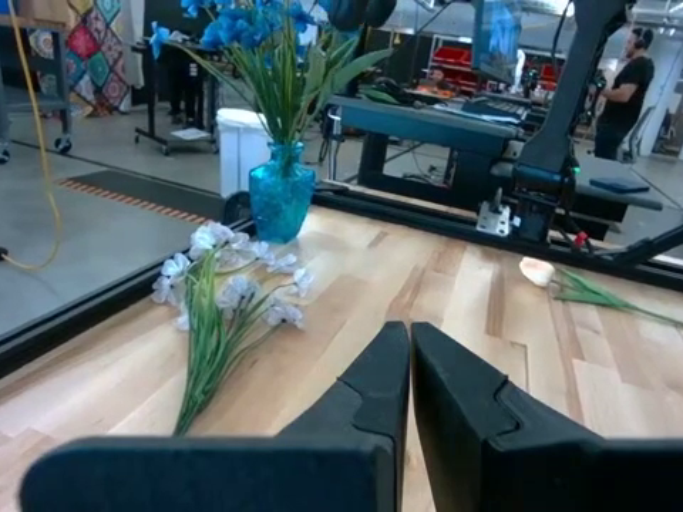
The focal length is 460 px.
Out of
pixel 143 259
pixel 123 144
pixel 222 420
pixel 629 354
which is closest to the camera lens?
pixel 222 420

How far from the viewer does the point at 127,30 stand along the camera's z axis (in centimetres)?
505.8

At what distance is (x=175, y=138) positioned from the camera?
4526 millimetres

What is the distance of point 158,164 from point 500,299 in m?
4.059

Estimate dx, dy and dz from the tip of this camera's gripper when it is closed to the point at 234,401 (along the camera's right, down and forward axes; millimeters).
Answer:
(-93, 85, 226)

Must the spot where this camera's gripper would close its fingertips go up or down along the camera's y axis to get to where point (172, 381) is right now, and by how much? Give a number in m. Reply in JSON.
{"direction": "down", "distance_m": 0.073}

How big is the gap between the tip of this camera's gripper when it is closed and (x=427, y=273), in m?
0.491

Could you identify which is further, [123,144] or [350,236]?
[123,144]

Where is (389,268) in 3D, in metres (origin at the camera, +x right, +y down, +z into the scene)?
(0.062, 0.016, 0.594)

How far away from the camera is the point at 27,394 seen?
31.6 centimetres

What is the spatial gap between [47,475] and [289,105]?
0.537 m

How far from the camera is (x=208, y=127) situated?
193.30 inches

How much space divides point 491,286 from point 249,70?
385 mm

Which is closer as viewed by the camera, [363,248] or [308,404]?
[308,404]

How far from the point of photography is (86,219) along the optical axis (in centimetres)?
278.9

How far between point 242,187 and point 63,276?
1.493 metres

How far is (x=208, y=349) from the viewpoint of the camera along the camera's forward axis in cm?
36.5

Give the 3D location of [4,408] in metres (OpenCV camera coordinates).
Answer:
(-0.213, 0.097, 0.302)

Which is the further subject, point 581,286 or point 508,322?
point 581,286

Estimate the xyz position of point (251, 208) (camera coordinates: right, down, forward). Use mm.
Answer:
(-118, -63, 618)

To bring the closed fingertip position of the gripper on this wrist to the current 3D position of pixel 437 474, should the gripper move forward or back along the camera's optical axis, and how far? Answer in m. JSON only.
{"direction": "back", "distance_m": 0.029}

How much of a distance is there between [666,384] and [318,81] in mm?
474

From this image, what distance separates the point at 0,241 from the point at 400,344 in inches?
113.38

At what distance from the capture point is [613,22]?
1.978ft

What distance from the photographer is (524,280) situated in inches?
24.02

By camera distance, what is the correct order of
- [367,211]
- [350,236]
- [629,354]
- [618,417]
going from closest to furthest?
[618,417] < [629,354] < [350,236] < [367,211]

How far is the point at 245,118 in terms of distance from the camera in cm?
317.5
